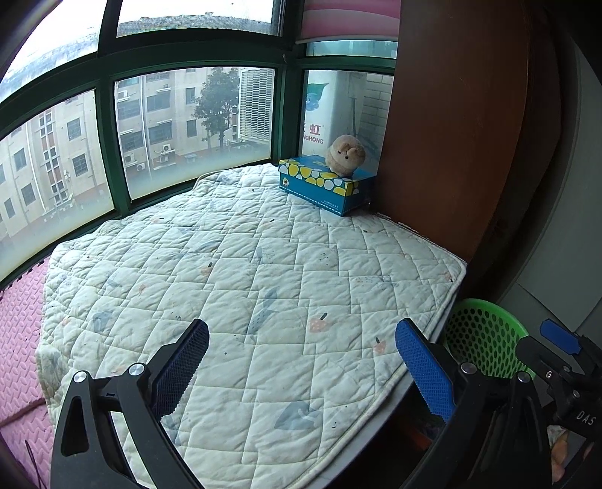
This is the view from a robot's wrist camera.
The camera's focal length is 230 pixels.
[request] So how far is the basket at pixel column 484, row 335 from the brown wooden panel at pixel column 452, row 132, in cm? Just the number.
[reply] 48.5
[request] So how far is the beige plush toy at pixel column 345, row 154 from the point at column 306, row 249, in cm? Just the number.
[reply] 22.4
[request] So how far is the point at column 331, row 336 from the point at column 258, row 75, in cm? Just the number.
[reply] 82.5
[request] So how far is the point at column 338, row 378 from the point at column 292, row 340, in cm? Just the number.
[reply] 7.7
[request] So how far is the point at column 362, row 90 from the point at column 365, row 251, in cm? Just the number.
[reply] 97.6
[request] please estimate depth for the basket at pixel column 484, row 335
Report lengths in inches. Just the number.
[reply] 16.7
